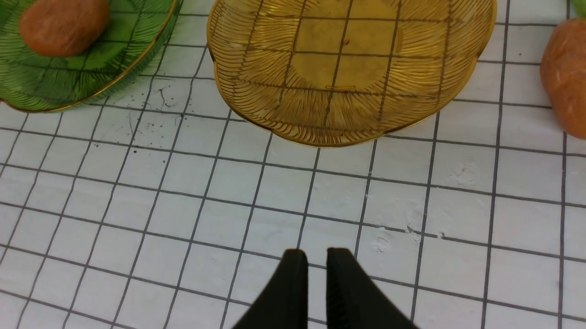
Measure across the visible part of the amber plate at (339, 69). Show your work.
True size ≈ 22.1 cm
Edges: (215, 73), (471, 73)
Size in the image = 471 - 215 = 256 px
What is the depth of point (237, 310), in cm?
33.8
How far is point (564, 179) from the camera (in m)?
0.318
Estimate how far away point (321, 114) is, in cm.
38.2
